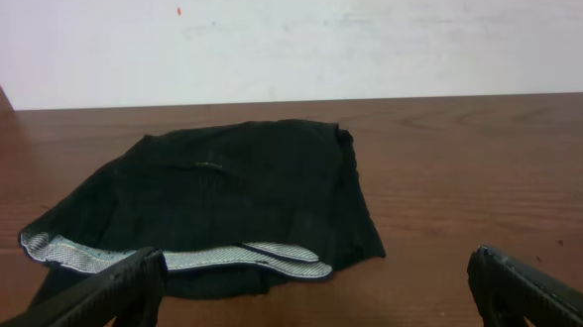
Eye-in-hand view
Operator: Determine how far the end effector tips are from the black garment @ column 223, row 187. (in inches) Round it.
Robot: I'd put it at 9 inches.
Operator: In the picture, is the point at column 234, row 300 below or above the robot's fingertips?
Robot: In the picture, the point at column 234, row 300 is below the robot's fingertips.
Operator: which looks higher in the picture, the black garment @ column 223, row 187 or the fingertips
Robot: In the picture, the black garment @ column 223, row 187 appears higher than the fingertips.
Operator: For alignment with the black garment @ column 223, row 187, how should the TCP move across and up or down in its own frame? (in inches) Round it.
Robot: Move the gripper 3 inches to the left and 4 inches down.
